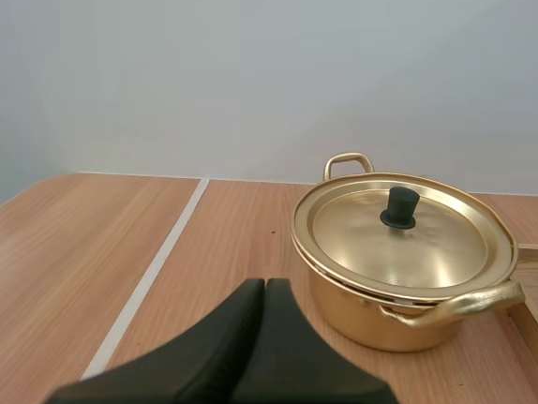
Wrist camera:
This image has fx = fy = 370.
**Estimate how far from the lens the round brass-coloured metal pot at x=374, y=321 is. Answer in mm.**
244 mm.

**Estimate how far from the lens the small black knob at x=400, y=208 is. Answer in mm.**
268 mm.

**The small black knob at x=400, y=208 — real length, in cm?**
3.2 cm.

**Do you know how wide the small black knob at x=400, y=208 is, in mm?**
21 mm.

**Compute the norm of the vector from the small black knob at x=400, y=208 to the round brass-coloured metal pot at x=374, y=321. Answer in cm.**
8.3 cm.

